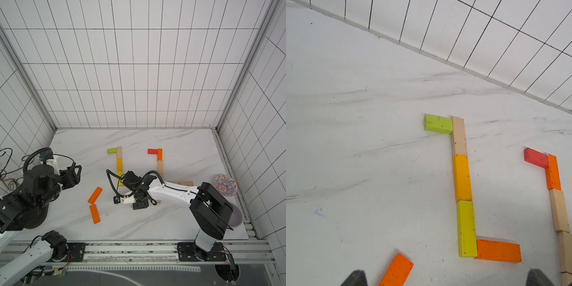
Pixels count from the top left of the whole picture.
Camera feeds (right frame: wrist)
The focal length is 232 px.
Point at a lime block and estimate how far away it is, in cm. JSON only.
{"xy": [437, 124], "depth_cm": 47.7}
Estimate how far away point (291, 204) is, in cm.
32.9
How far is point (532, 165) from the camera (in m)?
0.554
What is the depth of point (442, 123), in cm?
48.3
